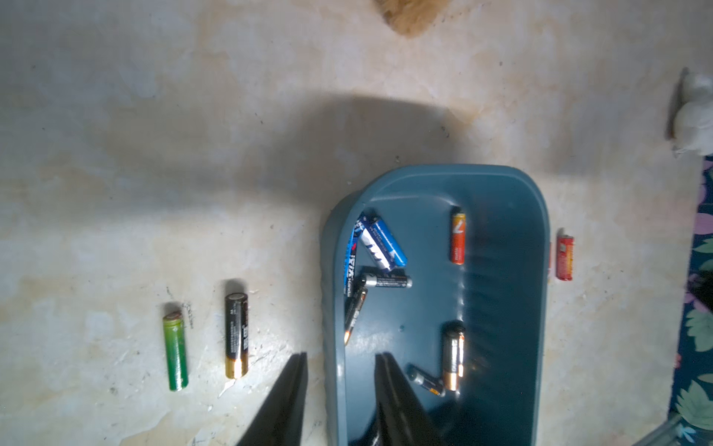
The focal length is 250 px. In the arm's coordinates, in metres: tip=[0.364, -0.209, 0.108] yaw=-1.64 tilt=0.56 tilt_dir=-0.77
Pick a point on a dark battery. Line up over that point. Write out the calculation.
Dark battery: at (236, 301)
Spot straight below the gripper: (299, 291)
Gap right in the picture ≈ -0.041 m
Gap up in the picture ≈ 0.003 m
Picture right, in the arm's axes = (cos(yaw), sin(yaw)) = (cos(-1.64), sin(-1.64)) = (-0.069, -0.998)
Picture up, in the arm's axes = (-sin(yaw), cos(yaw)) = (0.998, -0.069)
Move = gap right × picture right + gap up × picture up = -0.041 × (-0.069, -0.998) + 0.003 × (0.998, -0.069) = (0.006, 0.041) m
New position = tip + move = (0.364, -0.209) + (0.006, 0.041) = (0.370, -0.168) m
Distance to move = √(0.006² + 0.041²) = 0.041 m
Lined up before the move (within 0.02 m)? 0.041 ≥ 0.02, so no
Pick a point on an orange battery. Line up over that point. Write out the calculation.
Orange battery: at (459, 217)
Spot straight below the gripper: (299, 291)
Gap right in the picture ≈ 0.137 m
Gap up in the picture ≈ 0.049 m
Picture right, in the arm's axes = (cos(yaw), sin(yaw)) = (cos(-1.64), sin(-1.64)) = (-0.069, -0.998)
Picture up, in the arm's axes = (-sin(yaw), cos(yaw)) = (0.998, -0.069)
Move = gap right × picture right + gap up × picture up = 0.137 × (-0.069, -0.998) + 0.049 × (0.998, -0.069) = (0.039, -0.140) m
New position = tip + move = (0.364, -0.209) + (0.039, -0.140) = (0.403, -0.349) m
Distance to move = √(0.039² + (-0.140)²) = 0.145 m
Lined up before the move (within 0.02 m)? 0.145 ≥ 0.02, so no
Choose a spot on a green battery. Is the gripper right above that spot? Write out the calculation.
Green battery: at (174, 319)
Spot straight below the gripper: (299, 291)
Gap right in the picture ≈ -0.075 m
Gap up in the picture ≈ -0.004 m
Picture right, in the arm's axes = (cos(yaw), sin(yaw)) = (cos(-1.64), sin(-1.64)) = (-0.069, -0.998)
Picture up, in the arm's axes = (-sin(yaw), cos(yaw)) = (0.998, -0.069)
Move = gap right × picture right + gap up × picture up = -0.075 × (-0.069, -0.998) + (-0.004) × (0.998, -0.069) = (0.001, 0.075) m
New position = tip + move = (0.364, -0.209) + (0.001, 0.075) = (0.365, -0.134) m
Distance to move = √(0.001² + 0.075²) = 0.075 m
Lined up (within 0.02 m)? 0.075 ≥ 0.02, so no
